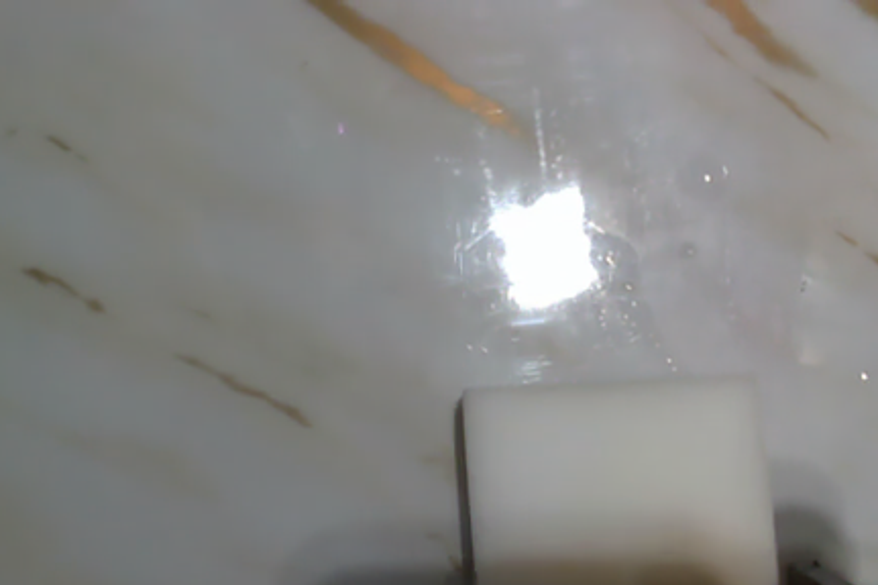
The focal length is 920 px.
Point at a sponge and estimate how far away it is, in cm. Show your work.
Position in the image: (618, 496)
Opposite edges: (472, 526), (771, 507)
Span in pixels = √((771 − 472)² + (526 − 507)²) = 300 px
True span ≈ 6.8 cm
Distance = focal length × true span ÷ span in pixels = 920 × 6.8 ÷ 300 = 20.9 cm
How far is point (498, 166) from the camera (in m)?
0.238
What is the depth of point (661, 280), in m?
0.237
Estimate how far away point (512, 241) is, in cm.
23.7
